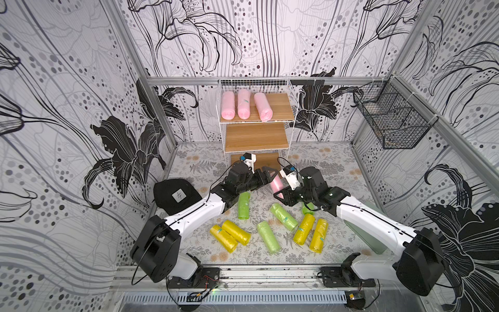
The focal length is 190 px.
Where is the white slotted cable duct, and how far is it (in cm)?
(233, 297), 71.6 cm
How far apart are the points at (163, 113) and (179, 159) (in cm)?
28.0
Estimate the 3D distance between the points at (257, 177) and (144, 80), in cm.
72.9
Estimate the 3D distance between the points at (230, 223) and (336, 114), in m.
0.851
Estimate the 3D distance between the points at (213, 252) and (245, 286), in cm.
19.0
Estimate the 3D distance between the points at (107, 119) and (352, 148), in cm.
129.7
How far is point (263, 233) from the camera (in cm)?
83.6
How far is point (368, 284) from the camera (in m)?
0.729
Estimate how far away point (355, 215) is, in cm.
51.6
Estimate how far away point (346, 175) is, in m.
1.073
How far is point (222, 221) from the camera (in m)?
0.898
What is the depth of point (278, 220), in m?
0.893
